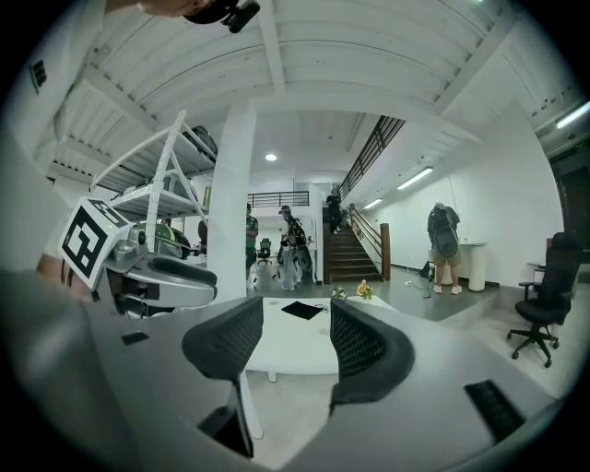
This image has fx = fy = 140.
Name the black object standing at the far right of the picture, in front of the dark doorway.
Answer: An office chair
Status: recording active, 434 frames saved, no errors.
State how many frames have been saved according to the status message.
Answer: 434 frames
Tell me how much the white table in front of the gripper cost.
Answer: Can't tell its price from a photo
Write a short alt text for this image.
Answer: Fisheye view from a gripper in a white, high-ceilinged workspace with people in the background.
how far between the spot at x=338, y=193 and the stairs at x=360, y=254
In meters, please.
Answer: 3.82 meters
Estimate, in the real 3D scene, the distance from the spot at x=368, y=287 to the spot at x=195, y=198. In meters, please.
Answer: 1.45 meters
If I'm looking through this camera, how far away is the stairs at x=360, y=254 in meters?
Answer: 3.56 meters
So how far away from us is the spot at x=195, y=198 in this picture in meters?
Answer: 1.03 meters
